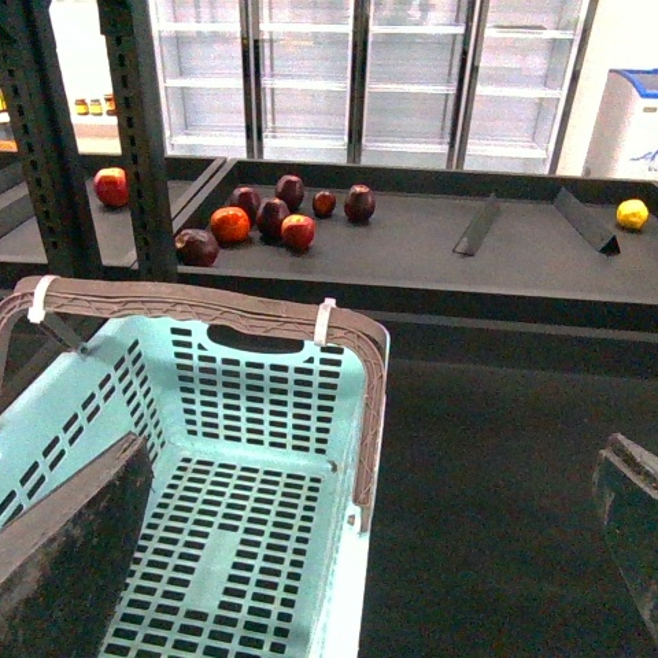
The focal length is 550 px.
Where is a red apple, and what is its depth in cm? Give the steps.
Pixel: (299, 229)
Edge pixels: (298, 215), (298, 250)
Span in pixels = 250 - 215 = 35 px
Real span ~ 7.3 cm
Distance from the camera = focal length * real span / span in pixels = 550 * 7.3 / 35 = 114.7 cm
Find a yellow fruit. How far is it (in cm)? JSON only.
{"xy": [631, 211], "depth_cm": 131.5}
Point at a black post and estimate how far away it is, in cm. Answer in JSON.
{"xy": [15, 26], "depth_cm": 69.5}
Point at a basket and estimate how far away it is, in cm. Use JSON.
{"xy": [247, 565], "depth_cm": 53.0}
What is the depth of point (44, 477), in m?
0.439
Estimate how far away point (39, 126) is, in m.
0.759
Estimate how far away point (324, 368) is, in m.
0.582
